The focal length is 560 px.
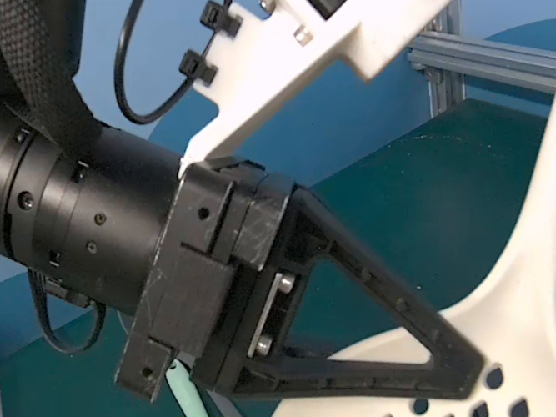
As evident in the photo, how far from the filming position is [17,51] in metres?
0.148

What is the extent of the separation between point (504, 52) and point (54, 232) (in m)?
0.685

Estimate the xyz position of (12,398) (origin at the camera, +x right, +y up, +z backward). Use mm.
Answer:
(-293, -194, -561)

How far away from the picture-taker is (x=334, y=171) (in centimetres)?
81.6

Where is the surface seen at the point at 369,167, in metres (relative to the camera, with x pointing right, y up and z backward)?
(0.113, 0.047, -0.792)

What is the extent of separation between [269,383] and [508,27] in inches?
27.46

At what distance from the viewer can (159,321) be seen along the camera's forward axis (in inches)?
6.24

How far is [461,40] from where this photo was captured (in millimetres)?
801

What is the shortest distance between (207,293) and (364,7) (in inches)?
3.53

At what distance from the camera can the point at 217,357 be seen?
0.581 feet

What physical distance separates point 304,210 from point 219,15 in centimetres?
6.7

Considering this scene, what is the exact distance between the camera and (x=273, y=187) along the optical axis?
0.574 ft

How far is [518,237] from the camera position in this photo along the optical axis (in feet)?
0.642

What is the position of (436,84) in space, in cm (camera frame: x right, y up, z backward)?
(20.8, 15.4, -85.4)

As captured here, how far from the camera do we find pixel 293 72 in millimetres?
176

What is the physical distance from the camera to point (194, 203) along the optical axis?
161mm

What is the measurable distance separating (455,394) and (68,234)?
0.445ft
